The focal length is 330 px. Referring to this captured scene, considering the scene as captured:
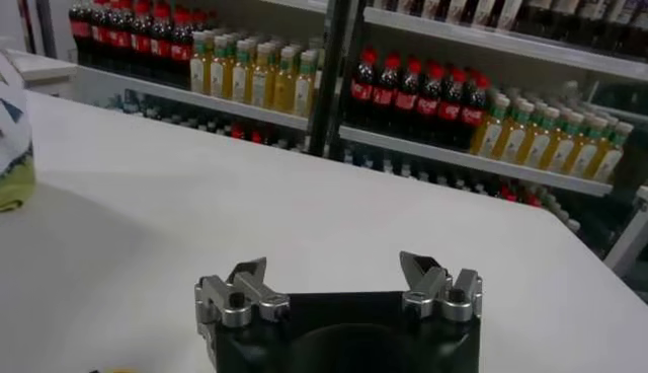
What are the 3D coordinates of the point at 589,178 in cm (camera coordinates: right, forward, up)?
(86.8, 109.1, 4.4)

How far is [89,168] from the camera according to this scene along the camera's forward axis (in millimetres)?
460

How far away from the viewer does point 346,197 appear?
20.63 inches

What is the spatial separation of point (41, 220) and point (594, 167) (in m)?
1.385

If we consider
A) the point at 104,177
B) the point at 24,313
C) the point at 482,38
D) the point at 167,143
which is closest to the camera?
the point at 24,313

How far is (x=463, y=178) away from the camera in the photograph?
1328 mm

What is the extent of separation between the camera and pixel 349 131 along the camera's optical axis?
1093 mm

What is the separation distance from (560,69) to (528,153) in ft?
1.465

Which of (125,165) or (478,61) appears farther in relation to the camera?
(478,61)

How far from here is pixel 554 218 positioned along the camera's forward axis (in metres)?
0.594

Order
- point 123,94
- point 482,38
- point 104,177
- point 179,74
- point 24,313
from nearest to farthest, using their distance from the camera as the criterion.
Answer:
point 24,313, point 104,177, point 482,38, point 179,74, point 123,94

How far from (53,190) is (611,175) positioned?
4.721 ft

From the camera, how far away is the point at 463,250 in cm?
45.5

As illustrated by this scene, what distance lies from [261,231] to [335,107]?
2.217ft

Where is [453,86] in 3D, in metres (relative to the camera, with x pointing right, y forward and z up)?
(0.395, 1.039, 0.329)

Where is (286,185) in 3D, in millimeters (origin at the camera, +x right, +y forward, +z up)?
(-63, 520, 10)

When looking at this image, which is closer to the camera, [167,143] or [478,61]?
[167,143]

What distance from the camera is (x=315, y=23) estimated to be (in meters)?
1.293

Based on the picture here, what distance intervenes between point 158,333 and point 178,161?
1.032ft

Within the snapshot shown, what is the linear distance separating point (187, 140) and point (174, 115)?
0.880 meters

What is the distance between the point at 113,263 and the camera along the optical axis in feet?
1.067

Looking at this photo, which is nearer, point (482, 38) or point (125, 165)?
point (125, 165)

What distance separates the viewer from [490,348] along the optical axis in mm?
318
